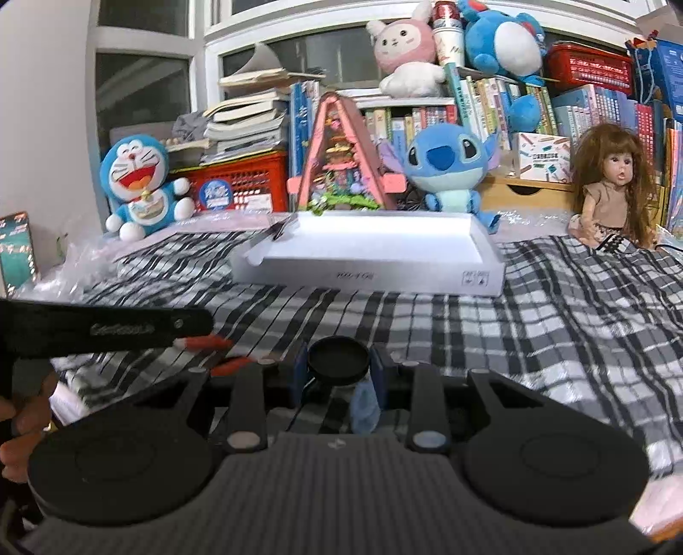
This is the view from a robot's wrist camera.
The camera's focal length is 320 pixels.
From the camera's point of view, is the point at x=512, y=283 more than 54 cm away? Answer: No
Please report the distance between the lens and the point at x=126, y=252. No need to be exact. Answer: It's 52 cm away.
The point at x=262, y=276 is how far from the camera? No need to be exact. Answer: Roughly 34 cm from the viewpoint.
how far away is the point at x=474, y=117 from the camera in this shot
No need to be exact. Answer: 57 cm from the camera.
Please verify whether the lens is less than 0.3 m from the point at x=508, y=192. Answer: No
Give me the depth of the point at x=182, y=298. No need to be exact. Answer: Looks like 33 cm.
